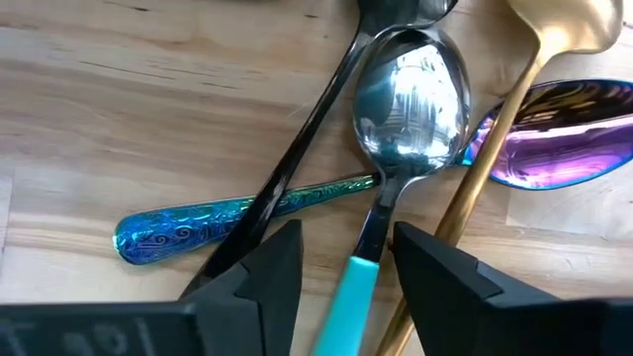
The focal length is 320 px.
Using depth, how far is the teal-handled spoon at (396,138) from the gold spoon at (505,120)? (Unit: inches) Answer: About 1.4 inches
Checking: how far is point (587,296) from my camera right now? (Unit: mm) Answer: About 118 millimetres
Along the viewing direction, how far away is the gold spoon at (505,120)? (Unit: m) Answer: About 0.101 metres
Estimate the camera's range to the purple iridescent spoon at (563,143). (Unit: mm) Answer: About 110 millimetres
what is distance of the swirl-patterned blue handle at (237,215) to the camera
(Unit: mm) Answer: About 106 millimetres
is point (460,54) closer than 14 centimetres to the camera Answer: Yes
